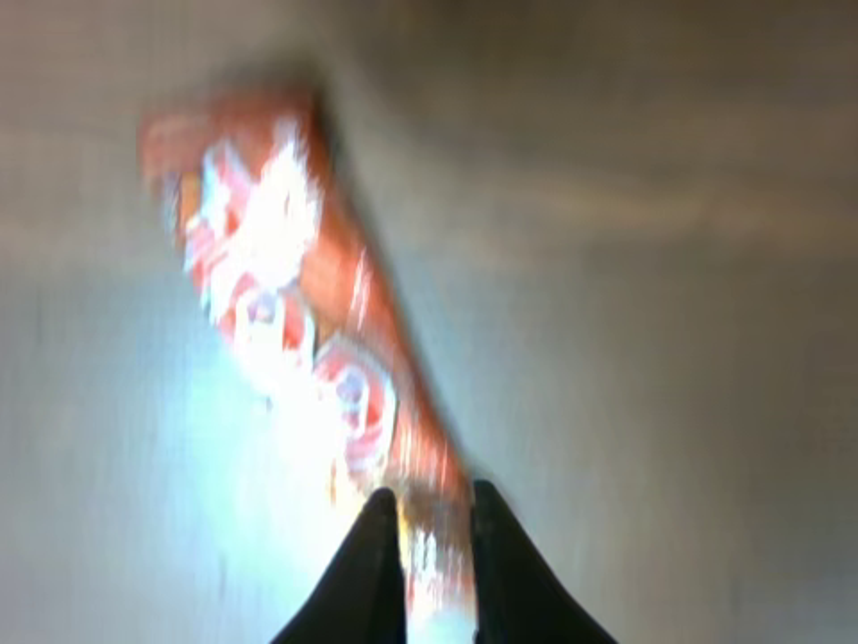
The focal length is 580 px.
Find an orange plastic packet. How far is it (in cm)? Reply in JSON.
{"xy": [281, 265], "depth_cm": 17.0}
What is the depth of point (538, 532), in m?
0.21
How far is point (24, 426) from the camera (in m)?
0.18
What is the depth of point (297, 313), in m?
0.17
